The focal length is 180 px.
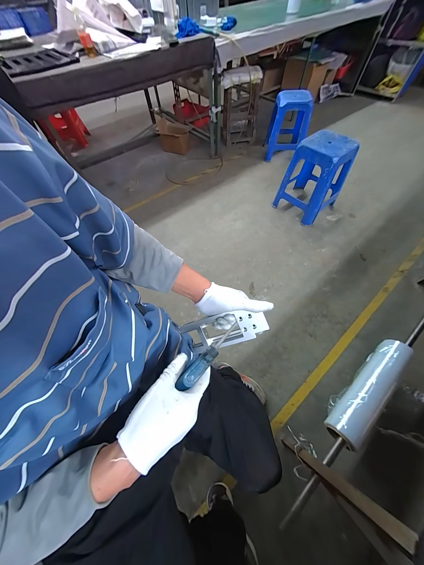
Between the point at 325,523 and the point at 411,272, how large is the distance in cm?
118.7

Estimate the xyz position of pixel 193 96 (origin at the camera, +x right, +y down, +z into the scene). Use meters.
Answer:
(-0.180, -1.799, 1.768)

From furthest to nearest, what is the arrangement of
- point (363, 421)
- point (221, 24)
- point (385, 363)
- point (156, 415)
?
point (221, 24) > point (385, 363) > point (363, 421) > point (156, 415)

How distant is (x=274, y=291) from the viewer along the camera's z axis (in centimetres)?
107.1

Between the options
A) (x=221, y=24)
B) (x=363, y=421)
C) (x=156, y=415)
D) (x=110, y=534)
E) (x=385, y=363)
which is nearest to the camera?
(x=156, y=415)

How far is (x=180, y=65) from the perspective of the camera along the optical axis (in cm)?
106.7

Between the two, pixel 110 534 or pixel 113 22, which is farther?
pixel 113 22

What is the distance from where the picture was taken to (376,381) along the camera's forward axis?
2.078 feet

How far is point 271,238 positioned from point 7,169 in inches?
49.64

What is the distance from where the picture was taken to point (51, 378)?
0.167m

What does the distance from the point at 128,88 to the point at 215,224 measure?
889 mm

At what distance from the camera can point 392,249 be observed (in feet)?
3.585

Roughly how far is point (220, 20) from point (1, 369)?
208.3 cm

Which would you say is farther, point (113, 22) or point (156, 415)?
point (113, 22)

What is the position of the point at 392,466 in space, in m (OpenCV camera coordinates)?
(0.581, 0.593, 0.589)

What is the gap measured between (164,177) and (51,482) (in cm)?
181.1

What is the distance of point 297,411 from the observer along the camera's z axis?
817mm

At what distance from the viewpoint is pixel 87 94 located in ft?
3.075

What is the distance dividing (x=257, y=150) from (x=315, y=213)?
0.936 meters

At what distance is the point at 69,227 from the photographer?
18.7 centimetres

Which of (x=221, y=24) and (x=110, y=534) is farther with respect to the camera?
(x=221, y=24)

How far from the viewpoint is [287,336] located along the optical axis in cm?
94.4

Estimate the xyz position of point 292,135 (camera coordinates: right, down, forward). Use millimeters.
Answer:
(664, -1215, 1513)
